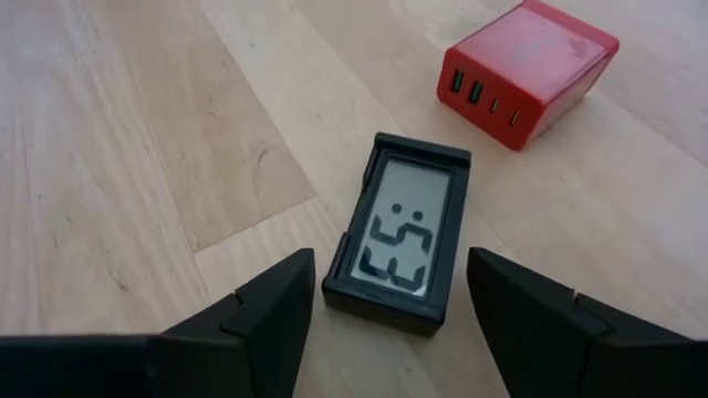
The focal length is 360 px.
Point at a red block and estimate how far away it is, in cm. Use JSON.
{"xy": [522, 70], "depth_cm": 13.2}
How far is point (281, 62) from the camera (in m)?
0.175
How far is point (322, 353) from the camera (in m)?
0.105
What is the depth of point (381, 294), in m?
0.100
